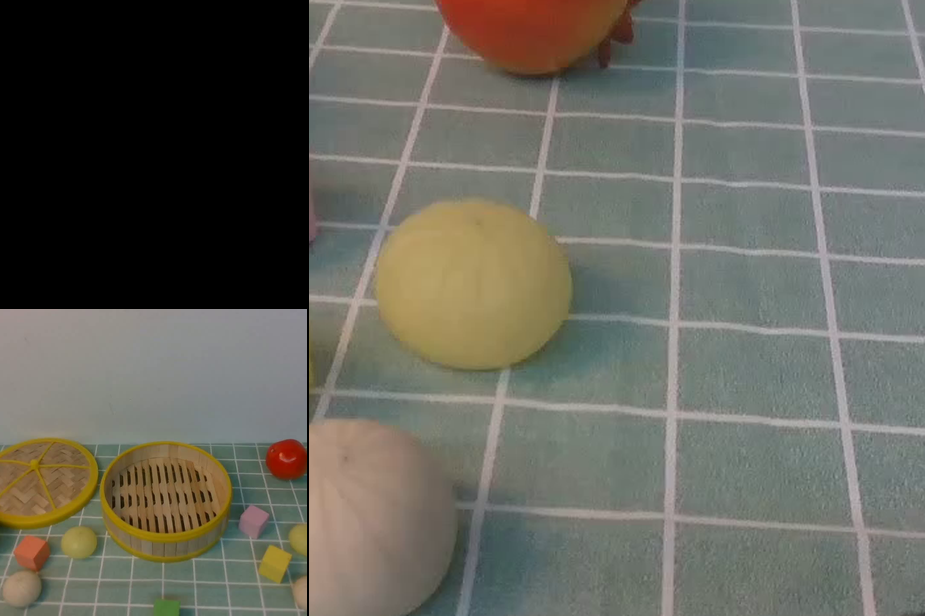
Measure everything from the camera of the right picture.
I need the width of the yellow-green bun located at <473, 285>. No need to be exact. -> 6cm
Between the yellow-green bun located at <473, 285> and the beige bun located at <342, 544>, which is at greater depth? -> the yellow-green bun
